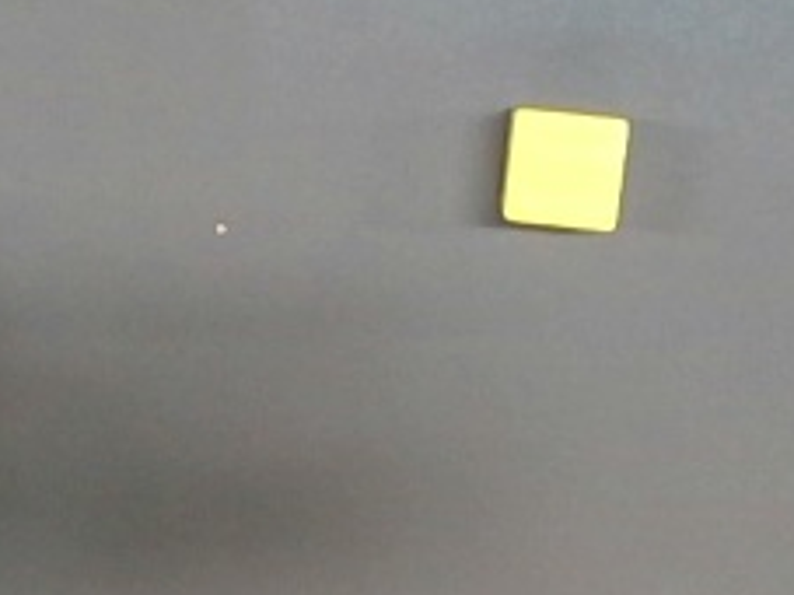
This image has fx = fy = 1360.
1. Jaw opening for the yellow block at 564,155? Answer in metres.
My estimate is 0.048 metres.
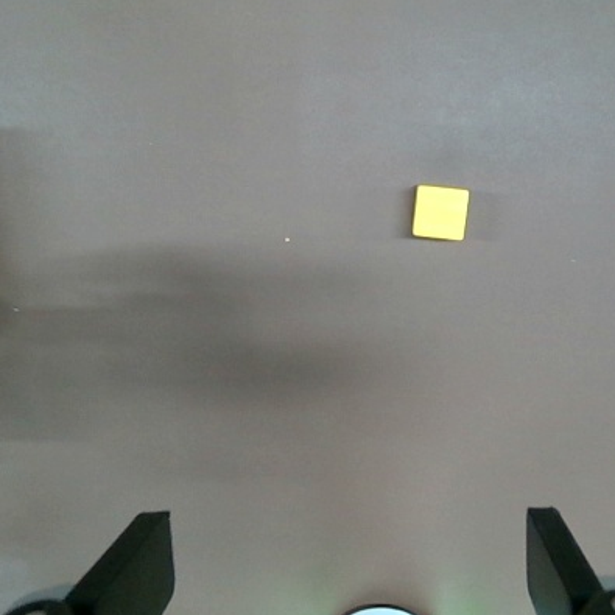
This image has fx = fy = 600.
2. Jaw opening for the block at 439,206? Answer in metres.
My estimate is 0.051 metres.
